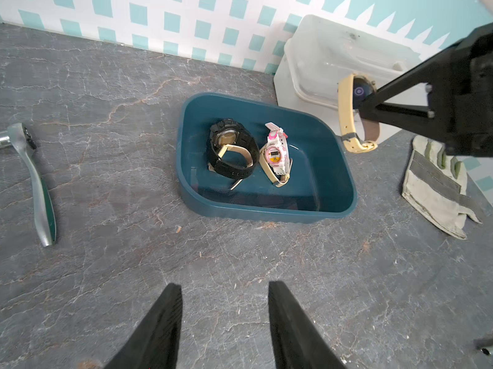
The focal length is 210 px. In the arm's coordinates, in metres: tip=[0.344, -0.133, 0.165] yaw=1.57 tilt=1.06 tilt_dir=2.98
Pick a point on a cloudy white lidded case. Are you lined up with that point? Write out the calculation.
Cloudy white lidded case: pixel (324, 63)
Spot straight below the gripper: (184, 308)
Offset right in the picture ~ 0.169 m
Offset up in the picture ~ 0.297 m
Picture right, in the arm's axes = (cos(yaw), sin(yaw)) = (cos(1.57), sin(1.57)) = (0.001, 1.000)
Picture up, in the arm's axes = (-sin(yaw), cos(yaw)) = (-1.000, 0.001)
Move = offset right * picture right + offset up * picture up = 0.169 * (0.001, 1.000) + 0.297 * (-1.000, 0.001) = (-0.297, 0.169) m
Target = tip + move = (0.344, -0.133) + (-0.297, 0.169) = (0.047, 0.036) m
Length of the move = sqrt((-0.297)**2 + 0.169**2) = 0.342 m
Lined up (within 0.02 m)? 0.342 >= 0.02, so no
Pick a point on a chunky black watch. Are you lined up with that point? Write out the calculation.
Chunky black watch: pixel (230, 148)
Spot straight below the gripper: (184, 308)
Offset right in the picture ~ 0.049 m
Offset up in the picture ~ 0.196 m
Picture right, in the arm's axes = (cos(yaw), sin(yaw)) = (cos(1.57), sin(1.57)) = (0.001, 1.000)
Picture up, in the arm's axes = (-sin(yaw), cos(yaw)) = (-1.000, 0.001)
Move = offset right * picture right + offset up * picture up = 0.049 * (0.001, 1.000) + 0.196 * (-1.000, 0.001) = (-0.196, 0.049) m
Target = tip + move = (0.344, -0.133) + (-0.196, 0.049) = (0.148, -0.084) m
Length of the move = sqrt((-0.196)**2 + 0.049**2) = 0.202 m
Lined up (within 0.02 m)? 0.202 >= 0.02, so no
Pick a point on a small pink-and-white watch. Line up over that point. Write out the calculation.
Small pink-and-white watch: pixel (274, 152)
Spot straight below the gripper: (184, 308)
Offset right in the picture ~ 0.112 m
Offset up in the picture ~ 0.188 m
Picture right, in the arm's axes = (cos(yaw), sin(yaw)) = (cos(1.57), sin(1.57)) = (0.001, 1.000)
Picture up, in the arm's axes = (-sin(yaw), cos(yaw)) = (-1.000, 0.001)
Move = offset right * picture right + offset up * picture up = 0.112 * (0.001, 1.000) + 0.188 * (-1.000, 0.001) = (-0.188, 0.112) m
Target = tip + move = (0.344, -0.133) + (-0.188, 0.112) = (0.156, -0.021) m
Length of the move = sqrt((-0.188)**2 + 0.112**2) = 0.219 m
Lined up to begin with (within 0.02 m)? 0.219 >= 0.02, so no
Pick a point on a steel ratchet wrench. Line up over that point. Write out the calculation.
Steel ratchet wrench: pixel (42, 191)
Spot straight below the gripper: (184, 308)
Offset right in the picture ~ -0.163 m
Offset up in the picture ~ 0.100 m
Picture right, in the arm's axes = (cos(yaw), sin(yaw)) = (cos(1.57), sin(1.57)) = (0.001, 1.000)
Picture up, in the arm's axes = (-sin(yaw), cos(yaw)) = (-1.000, 0.001)
Move = offset right * picture right + offset up * picture up = -0.163 * (0.001, 1.000) + 0.100 * (-1.000, 0.001) = (-0.100, -0.163) m
Target = tip + move = (0.344, -0.133) + (-0.100, -0.163) = (0.244, -0.296) m
Length of the move = sqrt((-0.100)**2 + (-0.163)**2) = 0.191 m
Lined up to begin with (within 0.02 m)? 0.191 >= 0.02, so no
